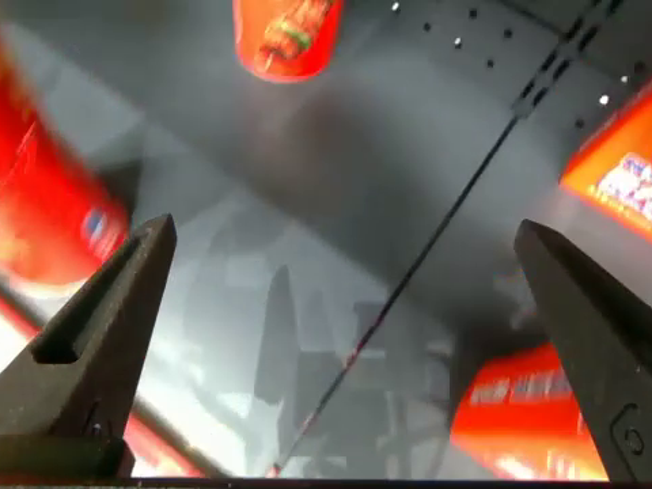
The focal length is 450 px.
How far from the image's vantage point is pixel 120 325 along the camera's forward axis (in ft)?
0.278

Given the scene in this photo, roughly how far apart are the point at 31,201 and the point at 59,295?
0.084 m

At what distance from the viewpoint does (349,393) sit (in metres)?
0.233

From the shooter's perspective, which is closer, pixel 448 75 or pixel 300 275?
pixel 300 275

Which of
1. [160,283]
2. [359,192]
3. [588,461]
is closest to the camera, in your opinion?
[160,283]

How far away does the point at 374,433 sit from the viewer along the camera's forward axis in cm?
22.6

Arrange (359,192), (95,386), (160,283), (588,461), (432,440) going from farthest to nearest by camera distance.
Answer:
1. (359,192)
2. (432,440)
3. (588,461)
4. (160,283)
5. (95,386)

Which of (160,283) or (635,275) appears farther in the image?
(635,275)

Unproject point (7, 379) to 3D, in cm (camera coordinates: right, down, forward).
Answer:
(-5.1, 2.2, 6.9)

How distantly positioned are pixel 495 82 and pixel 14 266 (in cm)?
30.8

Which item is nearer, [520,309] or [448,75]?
[520,309]

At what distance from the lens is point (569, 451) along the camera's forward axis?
0.146 m

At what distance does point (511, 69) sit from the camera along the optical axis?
29.5 centimetres

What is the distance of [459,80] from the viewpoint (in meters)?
0.326

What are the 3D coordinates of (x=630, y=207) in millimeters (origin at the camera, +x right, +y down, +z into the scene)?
(185, -23, 271)

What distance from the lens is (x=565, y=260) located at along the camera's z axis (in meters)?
0.101

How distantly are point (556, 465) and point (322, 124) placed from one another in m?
0.234

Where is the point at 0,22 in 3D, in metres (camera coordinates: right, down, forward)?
(-0.240, -0.164, 0.320)

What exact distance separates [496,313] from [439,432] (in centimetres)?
7.6

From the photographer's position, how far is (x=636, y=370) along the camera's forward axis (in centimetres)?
7.7

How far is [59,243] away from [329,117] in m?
0.188

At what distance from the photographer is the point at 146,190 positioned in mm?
271

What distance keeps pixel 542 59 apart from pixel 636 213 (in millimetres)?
111
